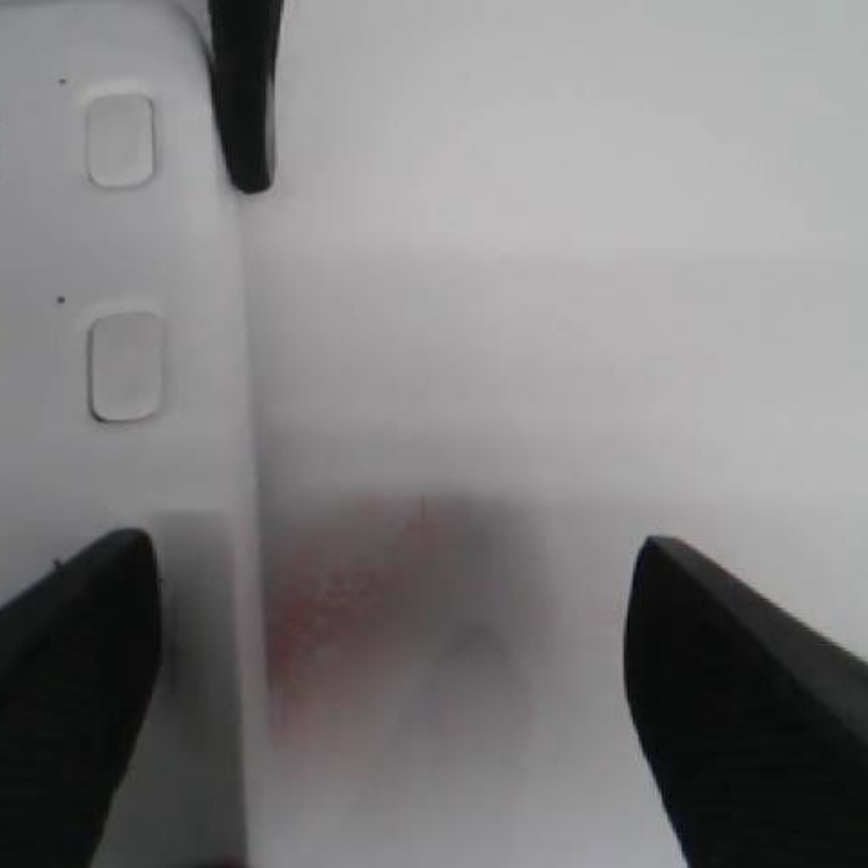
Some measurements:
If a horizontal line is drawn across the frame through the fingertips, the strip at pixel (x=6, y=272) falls above it.
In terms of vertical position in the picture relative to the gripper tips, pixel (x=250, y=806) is further down.
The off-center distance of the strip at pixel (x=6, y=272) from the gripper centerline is 6.2 cm left.
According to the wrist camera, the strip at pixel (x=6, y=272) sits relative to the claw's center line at 4.2 cm up.
